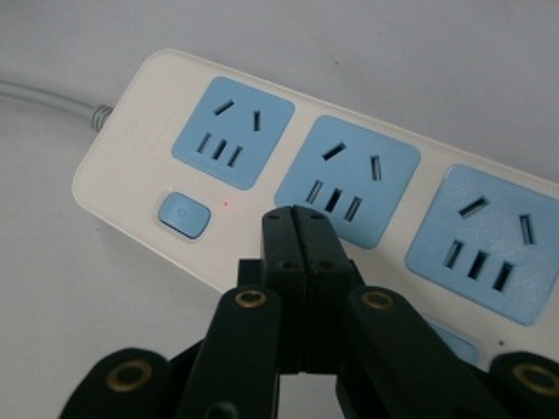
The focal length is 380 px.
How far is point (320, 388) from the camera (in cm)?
12.3
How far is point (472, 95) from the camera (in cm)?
14.1
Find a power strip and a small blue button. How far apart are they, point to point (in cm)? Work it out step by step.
Power strip: pixel (491, 243), depth: about 10.0 cm
Small blue button: pixel (182, 213), depth: about 12.6 cm
Offset across the image: about 8.7 cm
Depth offset = 12.6 - 10.0 = 2.6 cm
Total distance = sqrt(offset across the image^2 + depth offset^2) = sqrt(8.7^2 + 2.6^2) = 9.1 cm
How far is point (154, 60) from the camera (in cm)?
14.7
